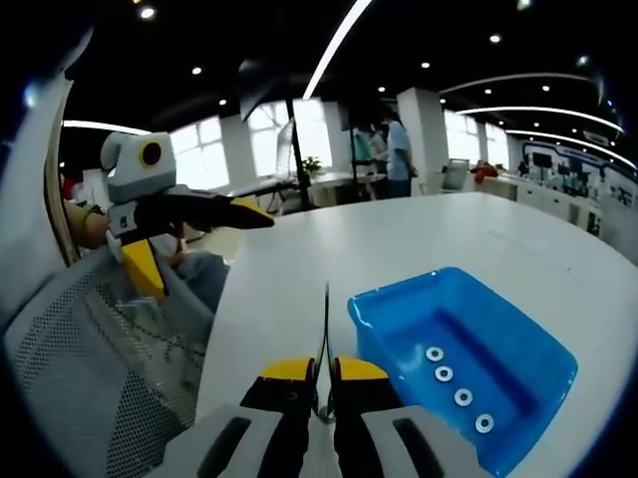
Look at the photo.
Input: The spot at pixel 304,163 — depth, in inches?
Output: 112.1 in
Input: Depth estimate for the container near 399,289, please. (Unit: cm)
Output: 17.4 cm
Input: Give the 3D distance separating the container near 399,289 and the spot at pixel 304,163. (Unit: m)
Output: 3.008 m
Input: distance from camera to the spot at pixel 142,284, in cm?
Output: 9.2 cm
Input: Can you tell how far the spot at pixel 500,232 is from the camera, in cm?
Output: 37.1 cm
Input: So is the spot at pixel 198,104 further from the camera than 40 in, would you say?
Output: yes
